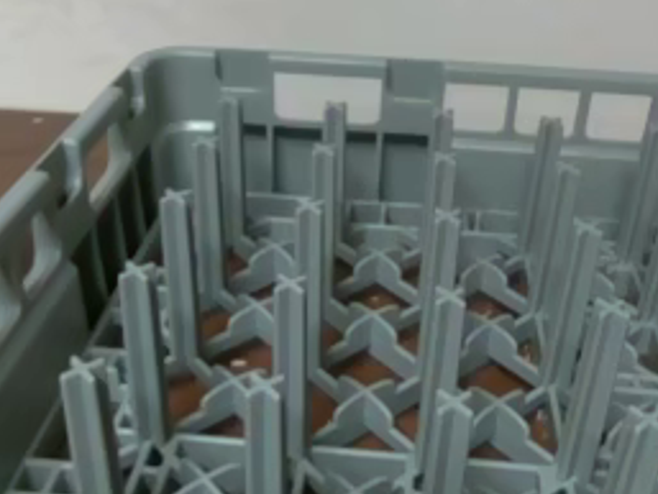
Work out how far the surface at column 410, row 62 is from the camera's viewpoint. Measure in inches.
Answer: 17.1 inches
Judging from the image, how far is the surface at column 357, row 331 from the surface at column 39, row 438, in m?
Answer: 0.139 meters
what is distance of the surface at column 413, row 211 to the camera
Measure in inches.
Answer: 18.2 inches
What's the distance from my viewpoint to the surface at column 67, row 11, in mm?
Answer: 590 millimeters
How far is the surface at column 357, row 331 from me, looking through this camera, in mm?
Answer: 373 millimeters
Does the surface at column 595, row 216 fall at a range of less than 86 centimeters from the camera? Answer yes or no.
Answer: yes
